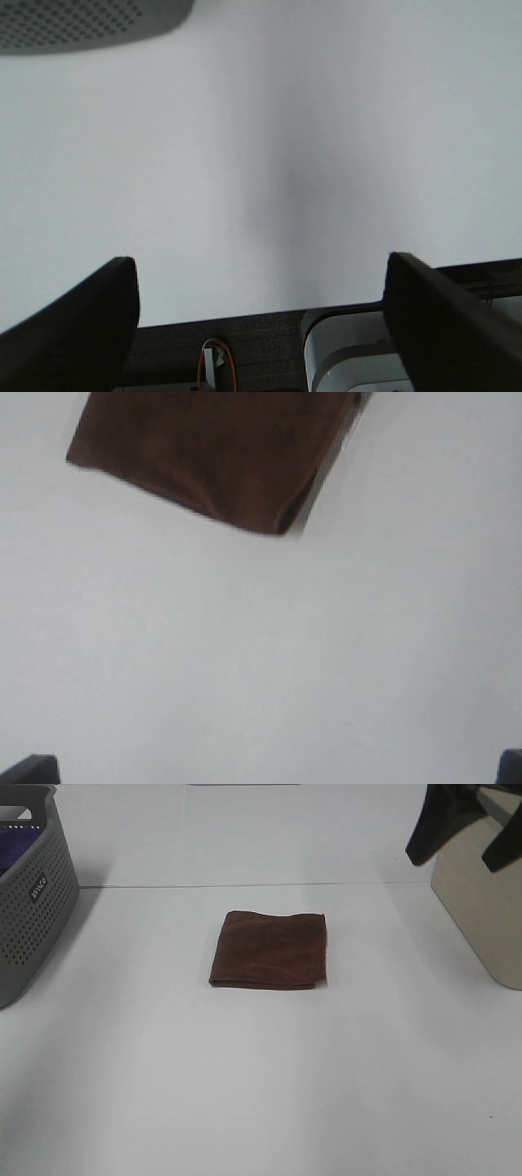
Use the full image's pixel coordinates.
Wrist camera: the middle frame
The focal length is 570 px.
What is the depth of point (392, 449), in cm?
35.0
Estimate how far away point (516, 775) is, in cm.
10.9
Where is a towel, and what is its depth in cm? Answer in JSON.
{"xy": [210, 451], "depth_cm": 37.3}
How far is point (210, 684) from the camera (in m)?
0.383
